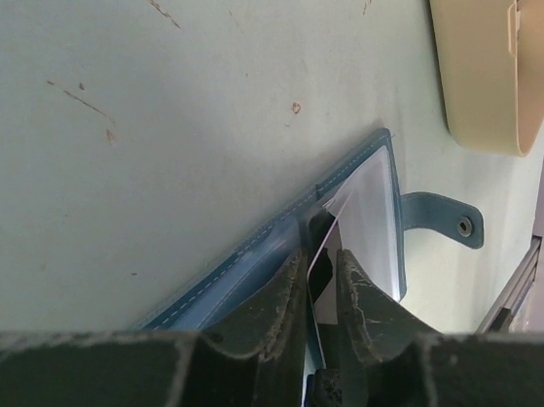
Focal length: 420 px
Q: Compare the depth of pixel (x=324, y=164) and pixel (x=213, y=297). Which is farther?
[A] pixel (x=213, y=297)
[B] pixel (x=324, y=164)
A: B
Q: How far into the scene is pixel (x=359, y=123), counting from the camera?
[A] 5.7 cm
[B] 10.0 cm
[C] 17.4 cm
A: C
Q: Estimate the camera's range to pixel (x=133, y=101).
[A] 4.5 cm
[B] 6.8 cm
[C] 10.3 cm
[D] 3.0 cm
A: C
